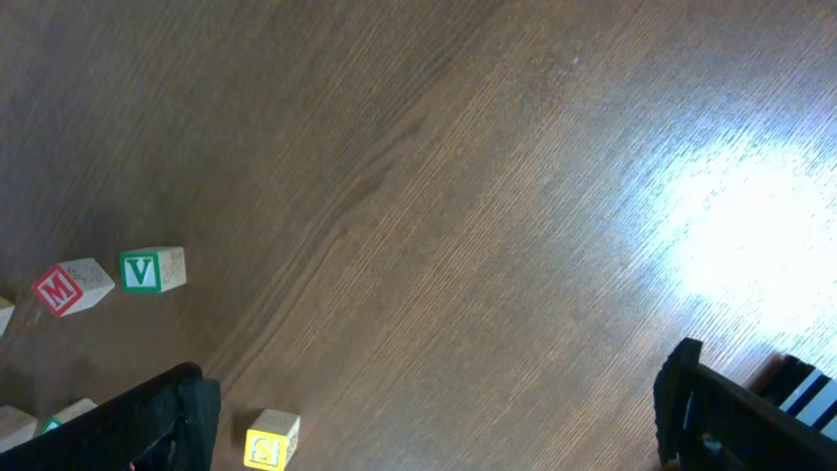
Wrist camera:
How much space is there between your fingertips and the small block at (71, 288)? 33.2 centimetres
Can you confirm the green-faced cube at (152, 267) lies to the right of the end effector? no
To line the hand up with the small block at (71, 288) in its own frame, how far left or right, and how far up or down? 25.5 centimetres to the left, 9.4 centimetres down
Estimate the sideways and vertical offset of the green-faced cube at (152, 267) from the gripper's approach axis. 19.0 centimetres to the left, 7.7 centimetres down
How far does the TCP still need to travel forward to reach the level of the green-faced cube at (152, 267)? 19.3 centimetres
